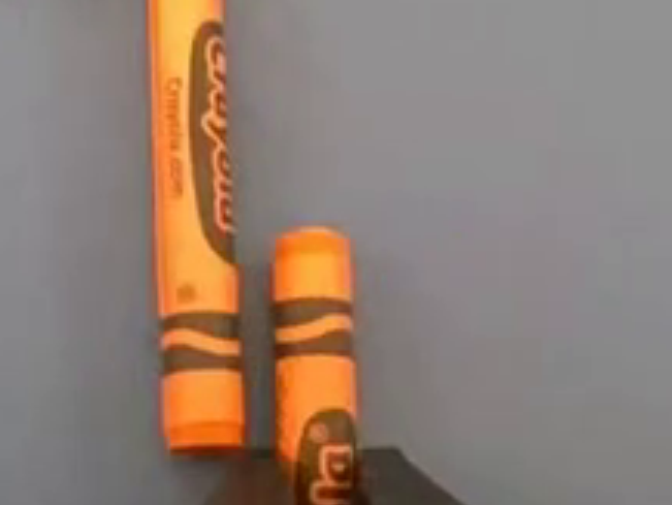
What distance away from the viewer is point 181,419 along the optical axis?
8.7 cm

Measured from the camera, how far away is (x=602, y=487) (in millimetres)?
97

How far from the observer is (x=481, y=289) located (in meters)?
0.10

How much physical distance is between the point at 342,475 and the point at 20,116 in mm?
46

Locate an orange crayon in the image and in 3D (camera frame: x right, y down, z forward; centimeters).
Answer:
[314,398], at (-0.2, 1.3, 8.9)

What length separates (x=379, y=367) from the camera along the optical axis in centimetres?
9.6

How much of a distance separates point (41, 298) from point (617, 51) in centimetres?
6.4

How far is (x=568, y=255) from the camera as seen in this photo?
0.10m

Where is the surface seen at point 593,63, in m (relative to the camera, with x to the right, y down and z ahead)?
(0.026, -0.019, 0.109)

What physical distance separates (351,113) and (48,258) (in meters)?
0.03

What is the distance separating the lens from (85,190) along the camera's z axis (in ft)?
0.31

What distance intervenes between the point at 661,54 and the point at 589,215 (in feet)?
0.07

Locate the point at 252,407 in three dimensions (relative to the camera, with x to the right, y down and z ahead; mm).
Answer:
(-8, 15, 96)

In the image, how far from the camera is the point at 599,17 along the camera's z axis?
111mm

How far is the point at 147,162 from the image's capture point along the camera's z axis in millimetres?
97

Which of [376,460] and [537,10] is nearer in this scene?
[376,460]
